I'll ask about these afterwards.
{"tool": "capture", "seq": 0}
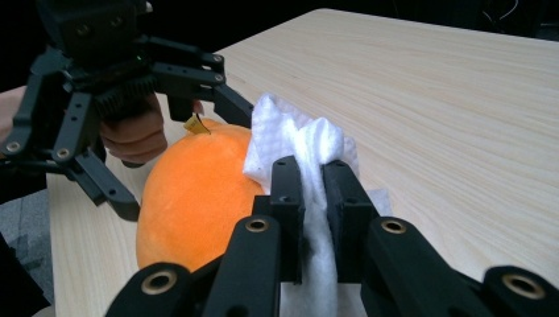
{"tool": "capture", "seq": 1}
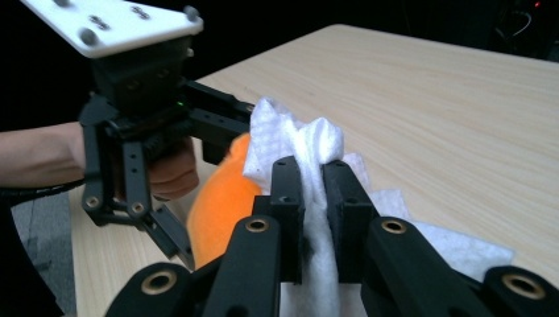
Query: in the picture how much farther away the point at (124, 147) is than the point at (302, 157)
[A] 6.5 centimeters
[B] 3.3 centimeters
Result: [A]
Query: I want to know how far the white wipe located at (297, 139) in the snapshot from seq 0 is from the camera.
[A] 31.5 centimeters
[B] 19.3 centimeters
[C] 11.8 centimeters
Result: [C]
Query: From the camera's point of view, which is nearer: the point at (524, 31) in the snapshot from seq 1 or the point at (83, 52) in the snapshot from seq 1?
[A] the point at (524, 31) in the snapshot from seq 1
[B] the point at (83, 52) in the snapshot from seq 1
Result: [B]
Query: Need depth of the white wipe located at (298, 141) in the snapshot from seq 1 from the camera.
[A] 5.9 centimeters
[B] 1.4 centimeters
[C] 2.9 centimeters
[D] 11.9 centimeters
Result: [D]
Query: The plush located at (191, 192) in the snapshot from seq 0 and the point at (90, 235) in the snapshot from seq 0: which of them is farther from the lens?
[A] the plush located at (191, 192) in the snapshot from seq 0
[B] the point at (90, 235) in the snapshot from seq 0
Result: [B]
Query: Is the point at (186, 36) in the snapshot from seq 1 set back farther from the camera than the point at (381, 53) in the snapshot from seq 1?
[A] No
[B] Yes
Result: [A]
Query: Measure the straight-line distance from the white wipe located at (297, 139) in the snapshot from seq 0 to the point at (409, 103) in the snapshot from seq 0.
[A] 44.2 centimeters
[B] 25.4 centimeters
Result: [B]
